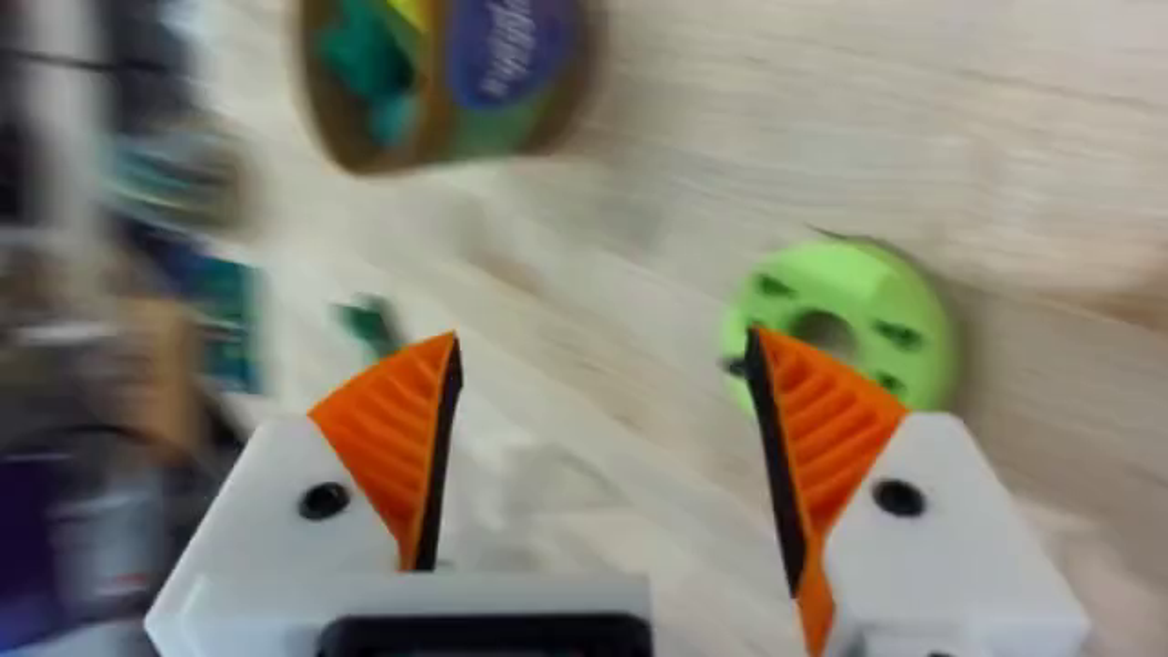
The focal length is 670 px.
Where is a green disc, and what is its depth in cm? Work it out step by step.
Position in the image: (836, 292)
Endpoints: (723, 326), (951, 324)
Apparent size = sqrt((951 - 723)**2 + (326 - 324)**2) = 228 px
Real size ~ 8.8 cm
Distance = focal length * real size / apparent size = 670 * 8.8 / 228 = 25.9 cm
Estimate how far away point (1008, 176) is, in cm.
22.5
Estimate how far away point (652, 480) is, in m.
0.36
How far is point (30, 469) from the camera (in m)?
1.86
